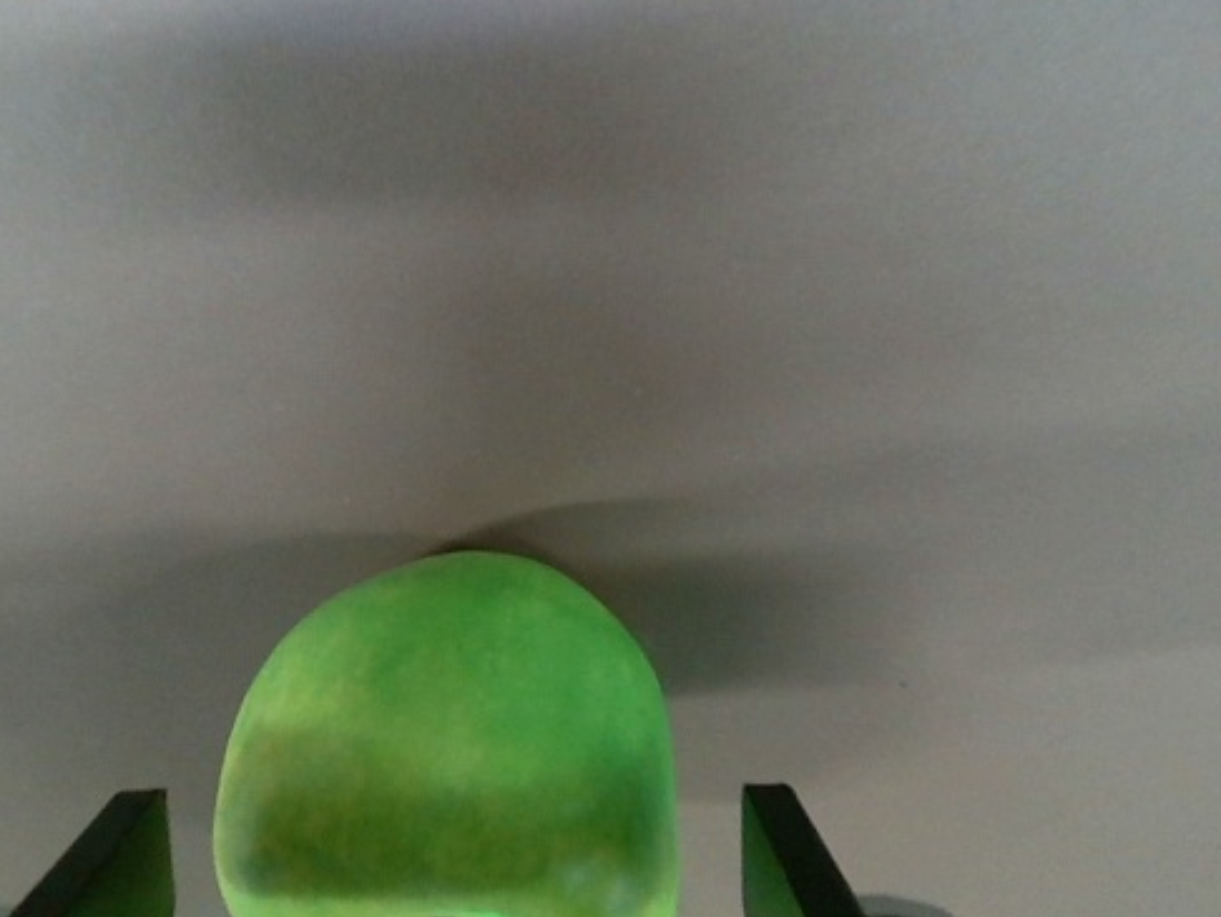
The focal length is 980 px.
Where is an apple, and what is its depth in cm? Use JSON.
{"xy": [445, 817], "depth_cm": 13.9}
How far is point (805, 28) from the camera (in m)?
0.138
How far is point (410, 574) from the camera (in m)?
0.176
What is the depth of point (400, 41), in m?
0.145
